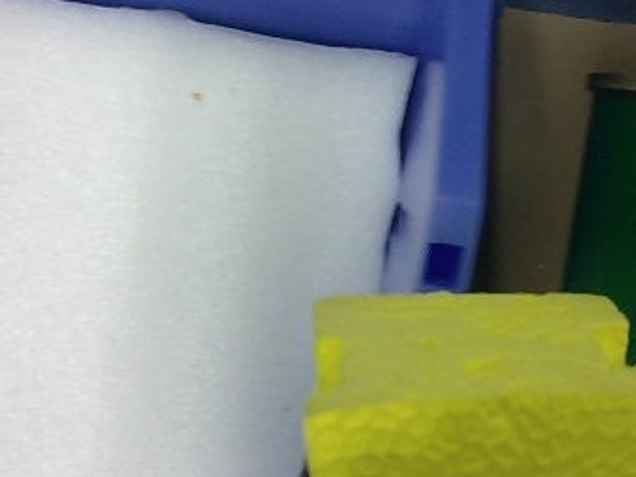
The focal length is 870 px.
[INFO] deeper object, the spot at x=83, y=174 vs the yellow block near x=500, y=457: The spot at x=83, y=174.
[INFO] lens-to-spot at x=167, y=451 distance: 13 inches.
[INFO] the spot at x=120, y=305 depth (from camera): 13 inches.
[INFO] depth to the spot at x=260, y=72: 12 inches.
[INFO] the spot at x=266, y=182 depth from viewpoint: 12 inches.
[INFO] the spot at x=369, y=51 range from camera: 12 inches.
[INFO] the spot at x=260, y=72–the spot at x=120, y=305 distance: 4 inches.
